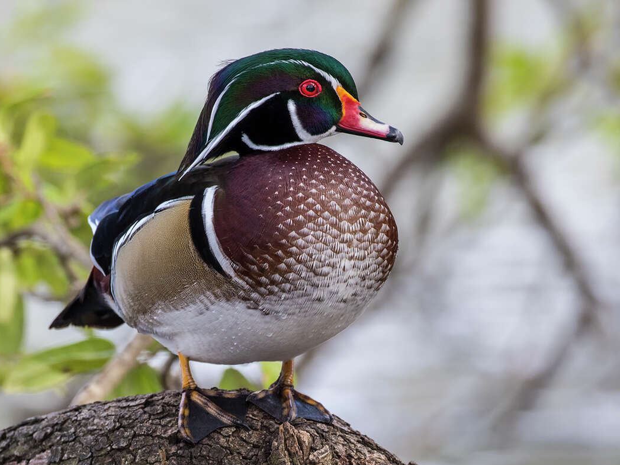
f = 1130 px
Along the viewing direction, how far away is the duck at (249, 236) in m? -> 0.678
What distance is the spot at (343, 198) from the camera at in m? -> 0.694
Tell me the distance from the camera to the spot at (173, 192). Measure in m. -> 0.725
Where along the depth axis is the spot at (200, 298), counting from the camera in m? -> 0.693
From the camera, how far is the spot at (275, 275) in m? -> 0.672
